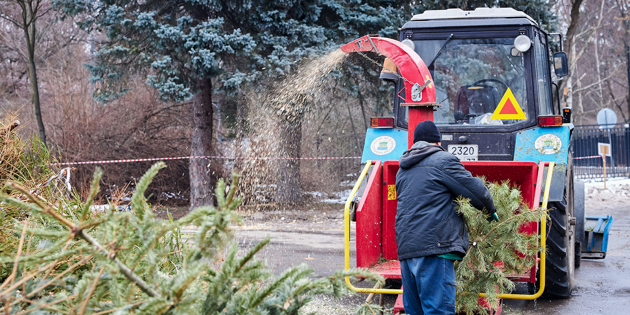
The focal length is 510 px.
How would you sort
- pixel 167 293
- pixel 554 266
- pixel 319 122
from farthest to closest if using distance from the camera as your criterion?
pixel 319 122, pixel 554 266, pixel 167 293

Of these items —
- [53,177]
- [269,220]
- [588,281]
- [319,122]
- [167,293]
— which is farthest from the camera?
[319,122]

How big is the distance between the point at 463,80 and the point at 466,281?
8.71 feet

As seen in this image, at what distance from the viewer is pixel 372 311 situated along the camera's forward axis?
1848 millimetres

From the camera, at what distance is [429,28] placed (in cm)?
558

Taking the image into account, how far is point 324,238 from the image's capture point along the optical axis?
893cm

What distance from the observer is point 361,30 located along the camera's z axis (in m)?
11.1

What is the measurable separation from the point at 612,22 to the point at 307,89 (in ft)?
77.9

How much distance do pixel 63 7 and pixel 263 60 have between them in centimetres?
426

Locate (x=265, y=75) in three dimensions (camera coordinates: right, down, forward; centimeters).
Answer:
(-101, -167, 1030)

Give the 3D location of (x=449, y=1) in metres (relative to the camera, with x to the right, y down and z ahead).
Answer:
(2.78, -3.24, 10.55)

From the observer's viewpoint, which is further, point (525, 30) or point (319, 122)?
point (319, 122)

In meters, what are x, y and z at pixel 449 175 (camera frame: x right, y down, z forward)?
(0.94, 0.12, 3.54)

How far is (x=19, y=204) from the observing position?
132 cm

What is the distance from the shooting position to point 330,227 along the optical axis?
400 inches

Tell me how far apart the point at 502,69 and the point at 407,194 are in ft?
8.77

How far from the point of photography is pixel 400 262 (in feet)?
12.0

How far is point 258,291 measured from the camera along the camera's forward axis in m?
1.54

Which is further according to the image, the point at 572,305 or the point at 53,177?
the point at 572,305

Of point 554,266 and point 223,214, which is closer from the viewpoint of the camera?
point 223,214

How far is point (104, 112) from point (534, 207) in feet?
35.3

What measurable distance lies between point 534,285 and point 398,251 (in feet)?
4.95

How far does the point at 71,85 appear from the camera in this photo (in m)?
13.1
